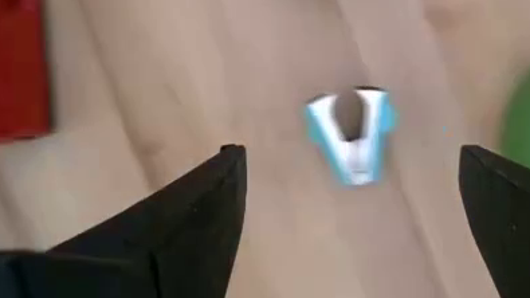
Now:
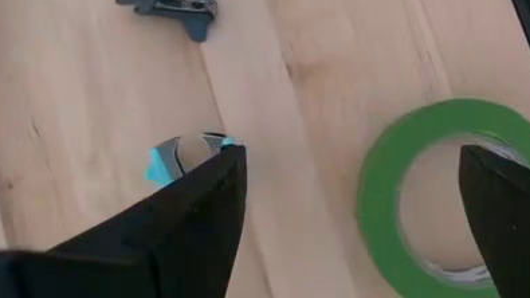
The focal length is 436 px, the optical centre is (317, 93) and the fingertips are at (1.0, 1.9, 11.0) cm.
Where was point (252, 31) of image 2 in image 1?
out of view
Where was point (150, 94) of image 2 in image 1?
[289, 48]
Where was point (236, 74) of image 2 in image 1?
[376, 22]
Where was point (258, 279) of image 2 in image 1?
[407, 230]
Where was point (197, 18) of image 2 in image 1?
out of view
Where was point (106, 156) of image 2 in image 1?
[249, 116]
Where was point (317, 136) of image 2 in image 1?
[462, 84]
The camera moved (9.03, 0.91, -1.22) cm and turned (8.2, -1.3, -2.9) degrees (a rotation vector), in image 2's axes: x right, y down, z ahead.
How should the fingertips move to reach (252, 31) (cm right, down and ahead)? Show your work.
In image 1: out of view, so can't triangulate
Estimated depth ≈ 27.0 cm
Right of the camera = (x - centre x) × depth / focal length = (252 - 317) × 27.0 / 436 = -4.0 cm
Down from the camera = (y - centre y) × depth / focal length = (31 - 93) × 27.0 / 436 = -3.8 cm
From the fingertips = (right, down, depth) - fingertips = (-4.0, -3.8, 27.0) - (1.0, 1.9, 11.0) = (-5.0, -5.7, 16.0) cm
Would closing now pinch that exact spot? no
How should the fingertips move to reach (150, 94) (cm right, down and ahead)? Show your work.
In image 1: (289, 48)
Lens distortion: small
Without the rotation = (289, 48) rotated by (-8.2, 1.3, 2.9) degrees = (300, 109)
Disparity in x = 300 - 150 = 150 px
Pixels from centre = 300 - 317 = -17 px
Depth = (focal length × move right - pixels from centre × move ahead) / disparity = (436 × 9.03 - (-17) × (-1.22)) / 150 = (3937.08 - 20.74) / 150 = 3916.34 / 150 = 26.1 cm
Right of the camera = (x - centre x) × depth / focal length = (150 - 317) × 26.1 / 436 = -10.0 cm
Down from the camera = (y - centre y) × depth / focal length = (94 - 93) × 26.1 / 436 = 0.1 cm
From the fingertips = (right, down, depth) - fingertips = (-10.0, 0.1, 26.1) - (1.0, 1.9, 11.0) = (-11.0, -1.8, 15.1) cm
Would closing now pinch that exact spot? no
